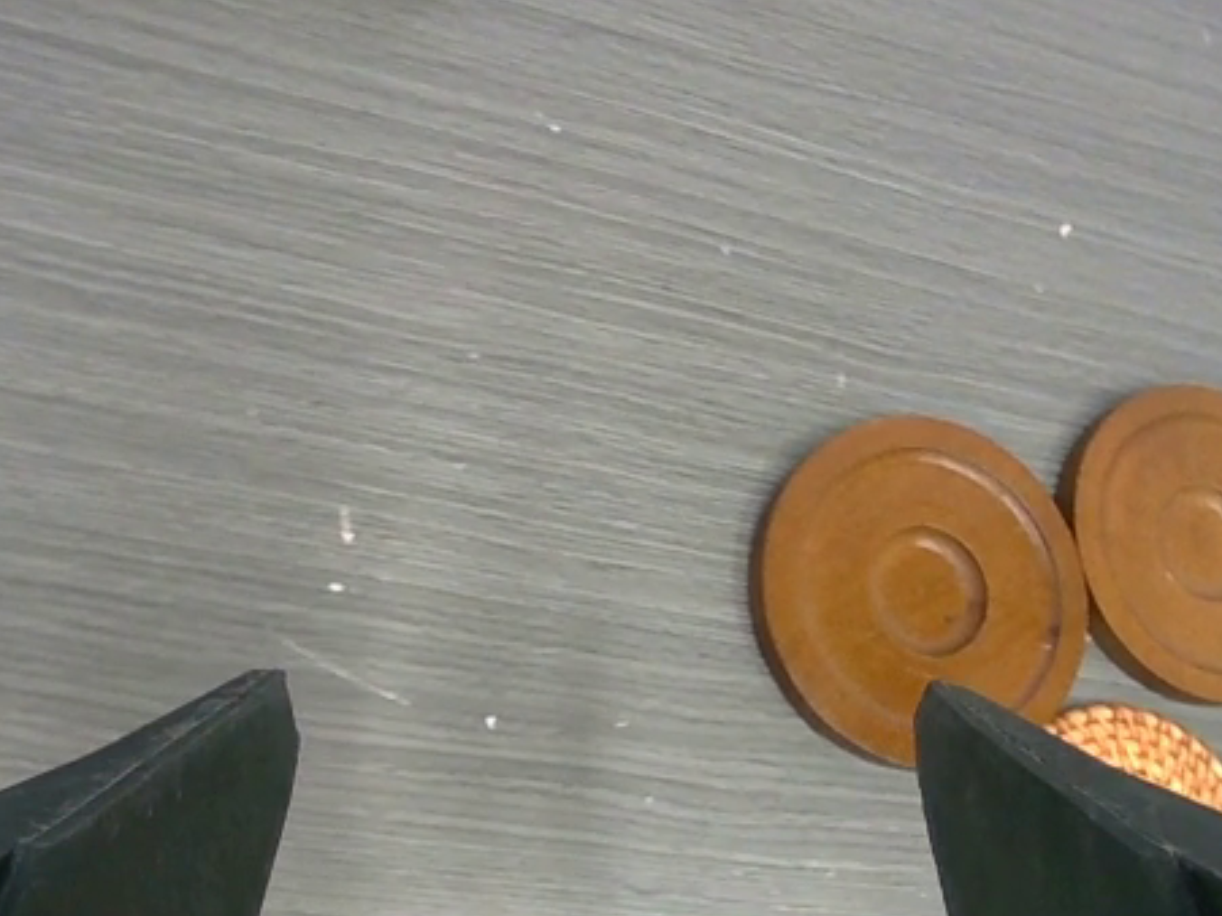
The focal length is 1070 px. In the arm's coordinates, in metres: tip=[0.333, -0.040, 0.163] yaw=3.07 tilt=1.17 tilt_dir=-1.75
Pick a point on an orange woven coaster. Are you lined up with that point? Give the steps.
Orange woven coaster: at (1133, 741)
Where the gripper would land if lowered vertically: (471, 779)
Error right in the image: about 0.206 m
Error up in the image: about 0.017 m
Image right, in the arm's axes = (cos(yaw), sin(yaw)) = (cos(3.07), sin(3.07)) = (-0.997, 0.072)
Image up, in the arm's axes = (-sin(yaw), cos(yaw)) = (-0.072, -0.997)
Move = error right * image right + error up * image up = 0.206 * (-0.997, 0.072) + 0.017 * (-0.072, -0.997) = (-0.207, -0.002) m
Goal = tip + move = (0.333, -0.040) + (-0.207, -0.002) = (0.126, -0.042) m
Length of the move = sqrt((-0.207)^2 + (-0.002)^2) = 0.207 m
Lined up (within 0.02 m)? 0.207 >= 0.02, so no
